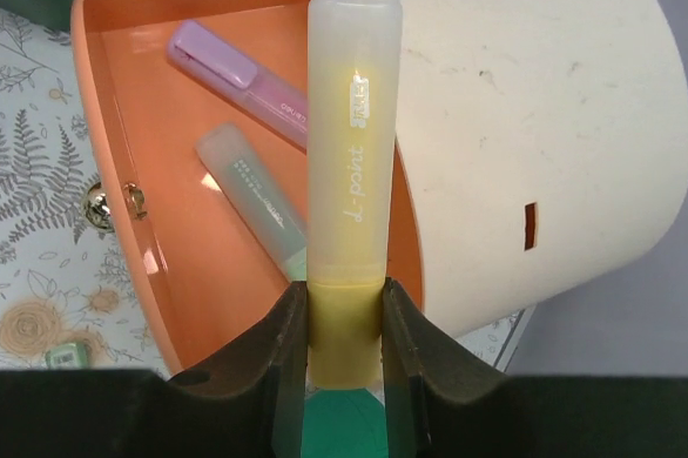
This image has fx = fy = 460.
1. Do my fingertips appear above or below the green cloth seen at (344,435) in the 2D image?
above
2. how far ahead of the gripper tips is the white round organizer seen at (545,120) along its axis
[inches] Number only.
3
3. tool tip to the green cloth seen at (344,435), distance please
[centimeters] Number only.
24
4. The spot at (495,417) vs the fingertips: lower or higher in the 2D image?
lower
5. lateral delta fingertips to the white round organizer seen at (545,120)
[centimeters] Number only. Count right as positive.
8
